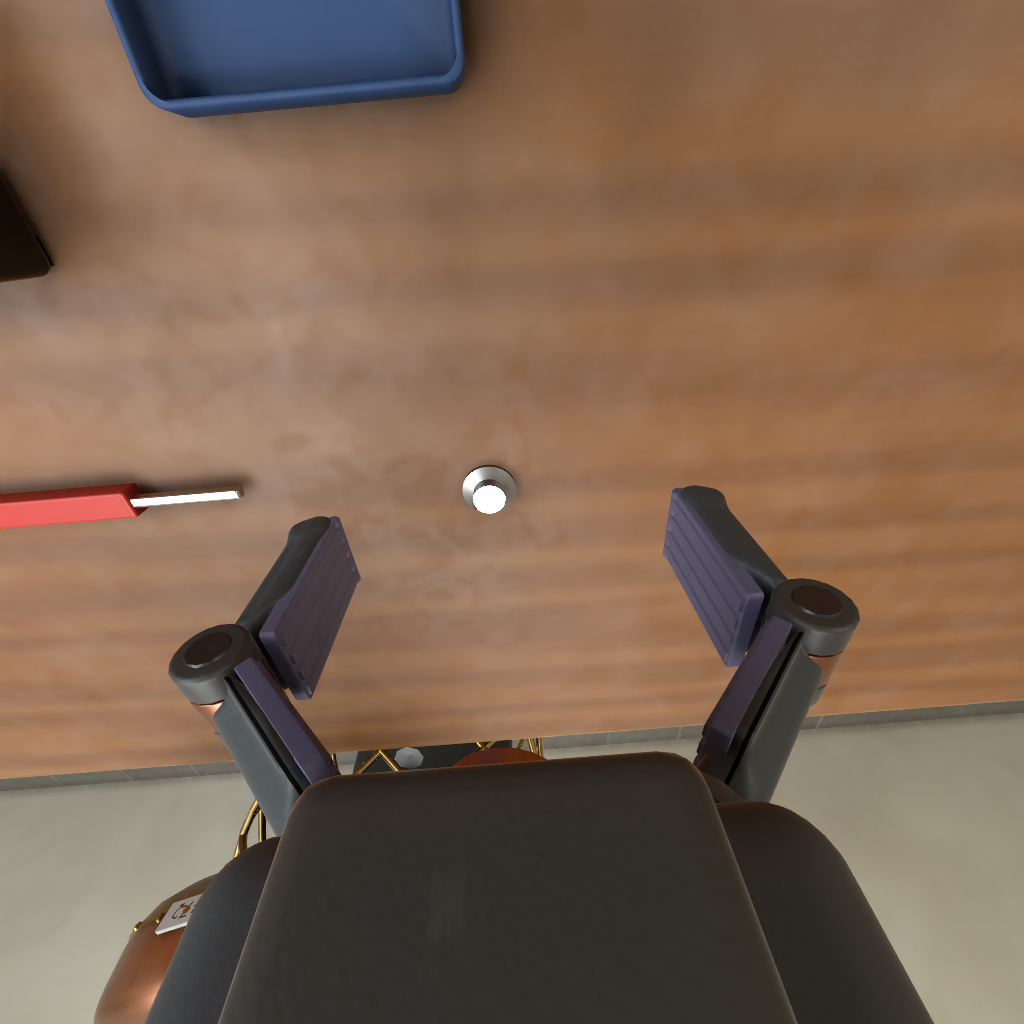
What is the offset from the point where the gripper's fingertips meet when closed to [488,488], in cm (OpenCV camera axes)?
(-1.3, -2.1, 13.4)

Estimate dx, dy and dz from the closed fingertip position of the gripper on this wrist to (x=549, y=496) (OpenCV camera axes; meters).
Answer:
(0.026, -0.017, 0.155)

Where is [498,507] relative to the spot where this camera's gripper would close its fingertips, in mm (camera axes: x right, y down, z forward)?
(-7, -9, 142)

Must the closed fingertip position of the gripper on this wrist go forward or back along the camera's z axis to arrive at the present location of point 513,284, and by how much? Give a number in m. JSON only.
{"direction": "forward", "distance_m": 0.086}

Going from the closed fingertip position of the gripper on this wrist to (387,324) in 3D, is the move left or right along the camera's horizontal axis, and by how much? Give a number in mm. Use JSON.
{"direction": "left", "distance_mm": 63}

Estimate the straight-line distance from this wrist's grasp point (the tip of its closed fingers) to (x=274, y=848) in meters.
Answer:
0.10

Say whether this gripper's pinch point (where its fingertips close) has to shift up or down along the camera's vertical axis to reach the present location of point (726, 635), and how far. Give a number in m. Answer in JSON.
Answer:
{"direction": "down", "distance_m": 0.022}

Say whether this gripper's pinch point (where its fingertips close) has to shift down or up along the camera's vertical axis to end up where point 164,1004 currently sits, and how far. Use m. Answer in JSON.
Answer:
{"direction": "down", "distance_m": 0.038}

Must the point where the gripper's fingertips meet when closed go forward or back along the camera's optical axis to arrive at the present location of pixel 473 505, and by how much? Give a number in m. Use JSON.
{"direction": "forward", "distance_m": 0.152}

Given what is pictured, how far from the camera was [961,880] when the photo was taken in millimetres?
1485

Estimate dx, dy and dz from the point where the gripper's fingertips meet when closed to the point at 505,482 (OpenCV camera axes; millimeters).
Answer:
(-3, -25, 142)

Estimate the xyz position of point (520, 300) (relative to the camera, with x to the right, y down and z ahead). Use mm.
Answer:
(4, -107, 226)

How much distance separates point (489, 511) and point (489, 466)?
28 millimetres

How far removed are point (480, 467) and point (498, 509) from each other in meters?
0.03

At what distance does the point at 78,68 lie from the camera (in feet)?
0.57

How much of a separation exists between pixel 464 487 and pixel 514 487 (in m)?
0.03

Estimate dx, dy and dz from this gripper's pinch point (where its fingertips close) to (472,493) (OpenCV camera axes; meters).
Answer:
(-0.024, -0.018, 0.145)

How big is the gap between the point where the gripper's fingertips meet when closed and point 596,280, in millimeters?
155

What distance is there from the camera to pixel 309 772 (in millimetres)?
71

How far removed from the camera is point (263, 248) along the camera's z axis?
210mm
